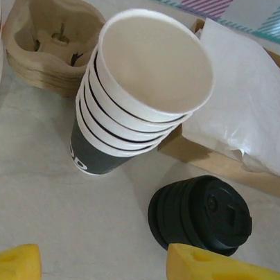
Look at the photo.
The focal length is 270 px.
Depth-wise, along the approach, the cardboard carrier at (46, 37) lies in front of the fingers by 29.7 cm.
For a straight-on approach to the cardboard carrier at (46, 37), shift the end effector 6.8 cm left and 5.7 cm up.
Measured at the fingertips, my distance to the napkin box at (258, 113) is 37.4 cm.
